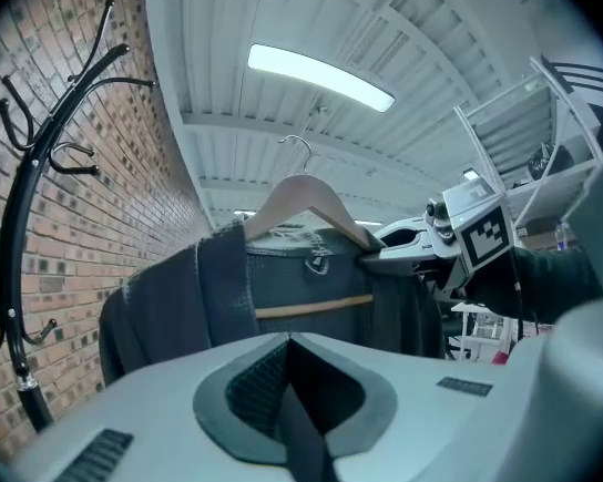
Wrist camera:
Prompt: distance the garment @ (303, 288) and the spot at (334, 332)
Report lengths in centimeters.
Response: 6.7 centimeters

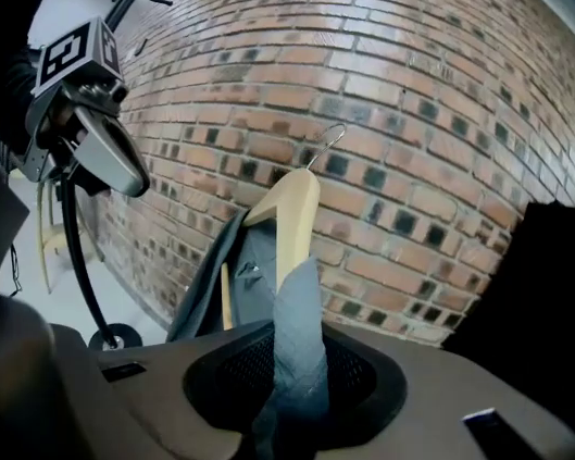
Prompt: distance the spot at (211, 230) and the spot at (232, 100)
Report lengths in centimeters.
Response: 34.4 centimeters

